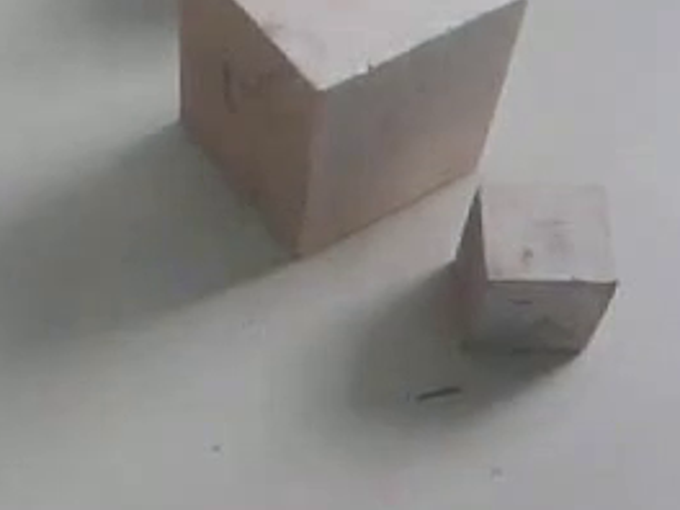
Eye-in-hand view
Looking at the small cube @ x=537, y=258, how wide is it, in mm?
Roughly 48 mm
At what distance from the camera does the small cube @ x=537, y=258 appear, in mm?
Roughly 396 mm
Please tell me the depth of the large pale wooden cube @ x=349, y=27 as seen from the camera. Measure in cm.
Roughly 39.0 cm
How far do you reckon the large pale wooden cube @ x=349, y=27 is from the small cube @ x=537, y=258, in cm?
Roughly 9.2 cm
